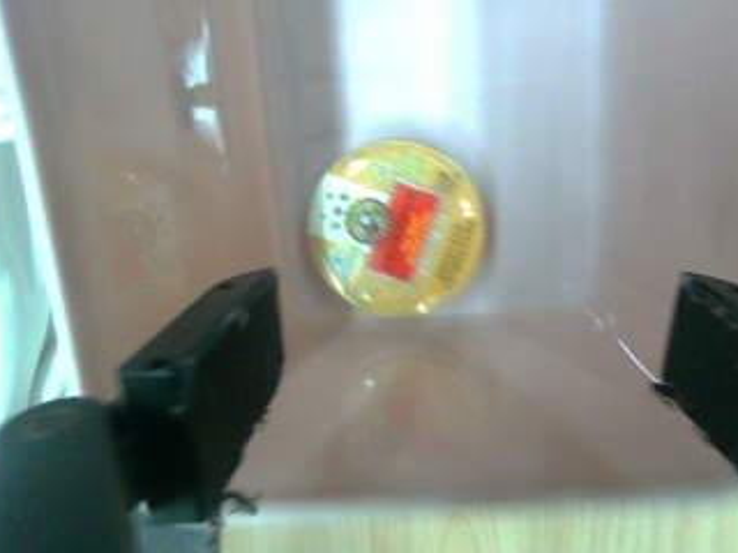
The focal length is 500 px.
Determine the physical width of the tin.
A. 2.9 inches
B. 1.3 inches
A

